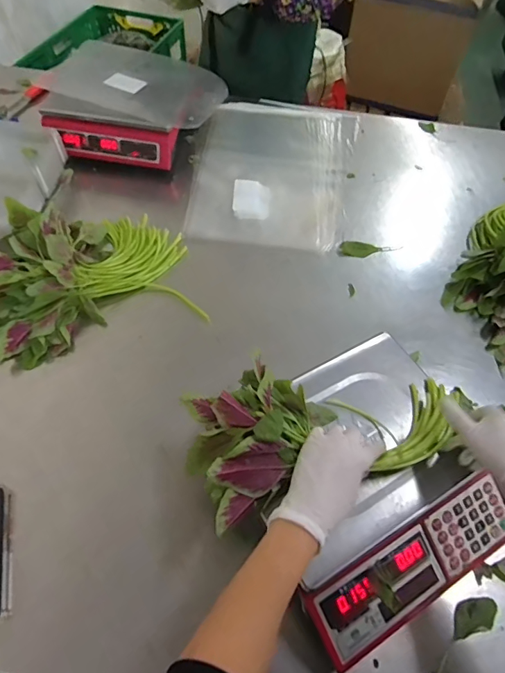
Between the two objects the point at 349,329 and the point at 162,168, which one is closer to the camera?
the point at 349,329

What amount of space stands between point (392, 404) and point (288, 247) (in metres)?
0.44

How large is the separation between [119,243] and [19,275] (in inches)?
8.75

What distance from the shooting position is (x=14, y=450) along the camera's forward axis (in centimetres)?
62.8

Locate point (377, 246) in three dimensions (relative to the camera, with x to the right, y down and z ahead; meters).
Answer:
(0.261, -0.188, 0.906)

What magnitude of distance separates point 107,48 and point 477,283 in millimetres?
1068

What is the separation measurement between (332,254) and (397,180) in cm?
34.4

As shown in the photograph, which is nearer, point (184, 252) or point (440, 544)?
point (440, 544)

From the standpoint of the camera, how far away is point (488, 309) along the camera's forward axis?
81.4 cm

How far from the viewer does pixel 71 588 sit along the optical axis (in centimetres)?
57.7

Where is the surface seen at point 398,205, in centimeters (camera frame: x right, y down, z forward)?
(34.4, -31.0, 102.1)

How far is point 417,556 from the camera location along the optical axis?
51.8 centimetres

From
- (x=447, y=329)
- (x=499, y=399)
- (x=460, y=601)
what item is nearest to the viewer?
(x=460, y=601)

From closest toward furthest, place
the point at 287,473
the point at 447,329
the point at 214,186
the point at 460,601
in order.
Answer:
1. the point at 287,473
2. the point at 460,601
3. the point at 447,329
4. the point at 214,186

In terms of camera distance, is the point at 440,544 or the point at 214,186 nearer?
the point at 440,544

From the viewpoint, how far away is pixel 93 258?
80.3 cm

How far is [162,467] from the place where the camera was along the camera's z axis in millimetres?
633

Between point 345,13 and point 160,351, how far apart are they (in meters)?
2.42

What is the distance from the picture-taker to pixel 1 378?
2.341 ft

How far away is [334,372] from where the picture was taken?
0.61 meters

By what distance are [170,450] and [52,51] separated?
169.1cm

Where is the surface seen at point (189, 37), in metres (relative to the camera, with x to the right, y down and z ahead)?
(-0.270, -1.269, 1.841)

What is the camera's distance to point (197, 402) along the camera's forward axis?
567mm
